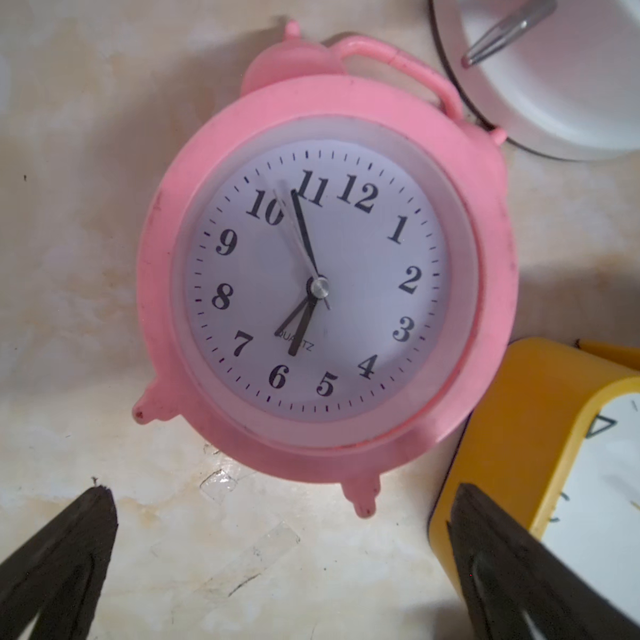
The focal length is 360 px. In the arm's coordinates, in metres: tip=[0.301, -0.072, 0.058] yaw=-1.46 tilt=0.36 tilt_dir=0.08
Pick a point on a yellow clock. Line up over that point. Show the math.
Yellow clock: pixel (626, 447)
Spot straight below the gripper: (275, 430)
Gap right in the picture ≈ 0.110 m
Gap up in the picture ≈ 0.006 m (measured parallel to the ground, though from here the point appears below the landing spot)
Picture right, in the arm's axes = (cos(yaw), sin(yaw)) = (cos(-1.46), sin(-1.46)) = (0.111, -0.994)
Picture up, in the arm's axes = (-sin(yaw), cos(yaw)) = (0.994, 0.111)
Move = gap right · picture right + gap up · picture up = 0.110 · (0.111, -0.994) + 0.006 · (0.994, 0.111) = (0.018, -0.109) m
Target = tip + move = (0.301, -0.072) + (0.018, -0.109) = (0.319, -0.181) m
Distance to move = √(0.018² + (-0.109)²) = 0.110 m
Already lined up (within 0.02 m)? 0.110 ≥ 0.02, so no
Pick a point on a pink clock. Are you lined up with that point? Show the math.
Pink clock: pixel (327, 265)
Spot straight below the gripper: (275, 430)
Gap right in the picture ≈ 0.016 m
Gap up in the picture ≈ 0.061 m
Picture right, in the arm's axes = (cos(yaw), sin(yaw)) = (cos(-1.46), sin(-1.46)) = (0.111, -0.994)
Picture up, in the arm's axes = (-sin(yaw), cos(yaw)) = (0.994, 0.111)
Move = gap right · picture right + gap up · picture up = 0.016 · (0.111, -0.994) + 0.061 · (0.994, 0.111) = (0.062, -0.009) m
Target = tip + move = (0.301, -0.072) + (0.062, -0.009) = (0.363, -0.081) m
Distance to move = √(0.062² + (-0.009)²) = 0.063 m
Lined up (within 0.02 m)? 0.063 ≥ 0.02, so no
